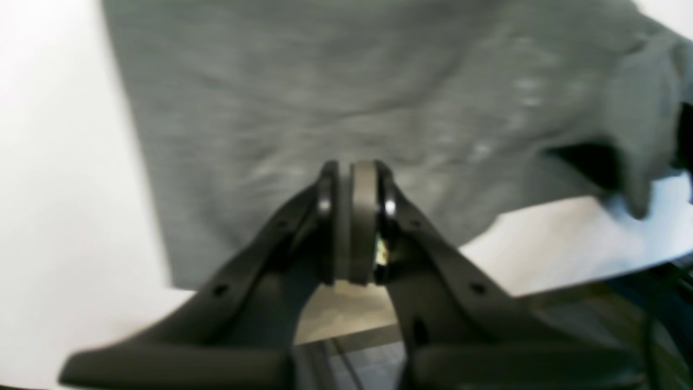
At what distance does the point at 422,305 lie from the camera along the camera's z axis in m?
0.08

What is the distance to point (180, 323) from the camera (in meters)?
0.05

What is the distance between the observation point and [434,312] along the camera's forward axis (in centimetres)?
7.0

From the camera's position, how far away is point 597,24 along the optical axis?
17.1cm

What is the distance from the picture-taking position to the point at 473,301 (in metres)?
0.06

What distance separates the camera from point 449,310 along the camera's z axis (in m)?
0.06

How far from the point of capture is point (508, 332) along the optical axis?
52 mm

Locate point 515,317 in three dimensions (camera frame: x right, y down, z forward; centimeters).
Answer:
(3.1, 2.3, 5.6)

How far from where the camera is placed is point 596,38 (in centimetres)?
17.2

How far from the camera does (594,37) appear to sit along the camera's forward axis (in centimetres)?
17.2
